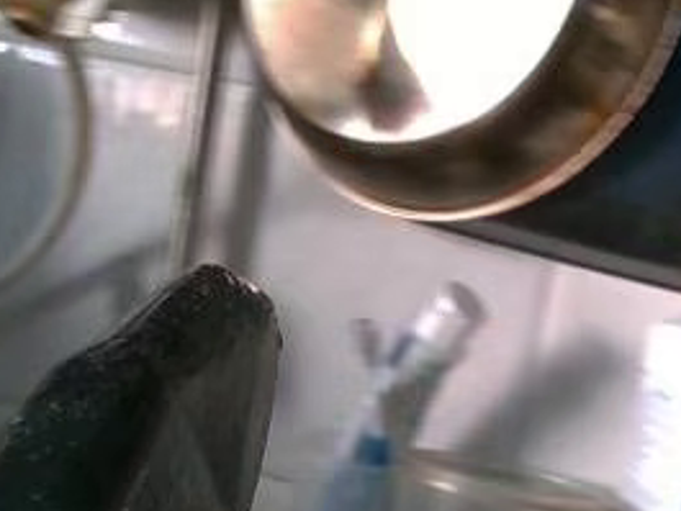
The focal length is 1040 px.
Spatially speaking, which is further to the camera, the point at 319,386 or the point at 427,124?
the point at 319,386

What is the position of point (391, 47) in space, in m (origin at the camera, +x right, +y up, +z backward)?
(0.028, 0.109, -0.541)

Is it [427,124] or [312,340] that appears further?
[312,340]

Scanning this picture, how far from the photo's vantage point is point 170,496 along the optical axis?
7.5 centimetres

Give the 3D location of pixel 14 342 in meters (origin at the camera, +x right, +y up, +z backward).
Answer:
(-0.209, -0.057, -0.713)

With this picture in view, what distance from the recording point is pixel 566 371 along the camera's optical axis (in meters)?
0.584

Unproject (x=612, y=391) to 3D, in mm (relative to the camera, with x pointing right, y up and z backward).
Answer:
(156, -78, -574)

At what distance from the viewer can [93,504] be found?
6.5cm

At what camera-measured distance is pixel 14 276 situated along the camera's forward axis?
0.692 meters

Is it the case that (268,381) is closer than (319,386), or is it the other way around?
(268,381)

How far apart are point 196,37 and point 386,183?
17.1 centimetres

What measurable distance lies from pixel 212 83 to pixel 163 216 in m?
0.093

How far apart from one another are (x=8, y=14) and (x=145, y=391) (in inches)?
17.28

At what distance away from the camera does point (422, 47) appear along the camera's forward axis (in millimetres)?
531

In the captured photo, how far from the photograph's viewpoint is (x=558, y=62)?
0.493m

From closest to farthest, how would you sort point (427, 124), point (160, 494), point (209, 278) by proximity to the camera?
1. point (160, 494)
2. point (209, 278)
3. point (427, 124)

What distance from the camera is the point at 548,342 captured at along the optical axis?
0.587 meters

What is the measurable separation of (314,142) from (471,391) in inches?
6.70

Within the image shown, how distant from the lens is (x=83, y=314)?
694 millimetres

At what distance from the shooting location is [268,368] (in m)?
0.101

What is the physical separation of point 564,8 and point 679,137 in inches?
3.62

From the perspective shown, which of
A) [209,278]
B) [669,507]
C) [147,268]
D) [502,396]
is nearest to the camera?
[209,278]

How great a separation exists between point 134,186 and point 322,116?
164 millimetres
